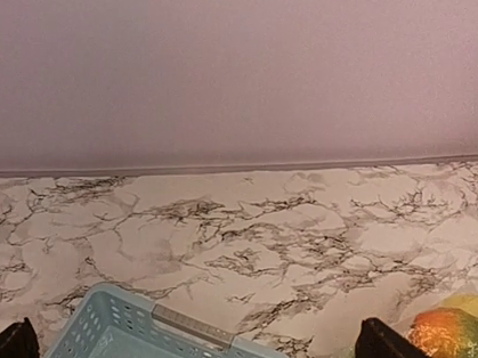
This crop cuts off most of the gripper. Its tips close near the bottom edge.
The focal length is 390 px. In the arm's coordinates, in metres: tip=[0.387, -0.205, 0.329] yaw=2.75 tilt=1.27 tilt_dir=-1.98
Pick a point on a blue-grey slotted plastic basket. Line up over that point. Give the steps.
Blue-grey slotted plastic basket: pixel (128, 354)
Spot straight below the gripper: below the picture
Offset right in the picture ≈ -0.052 m
Offset up in the picture ≈ 0.099 m
Picture right, in the arm's axes = (cos(yaw), sin(yaw)) = (cos(2.75), sin(2.75)) = (-0.924, 0.382)
Picture up, in the arm's axes = (-sin(yaw), cos(yaw)) = (-0.382, -0.924)
Move = offset right × picture right + offset up × picture up = -0.052 × (-0.924, 0.382) + 0.099 × (-0.382, -0.924) = (0.010, -0.111) m
New position = tip + move = (0.387, -0.205) + (0.010, -0.111) = (0.397, -0.316) m
Length of the move = √(0.010² + (-0.111)²) = 0.111 m
Lined up to begin with (within 0.02 m)? 0.111 ≥ 0.02, so no
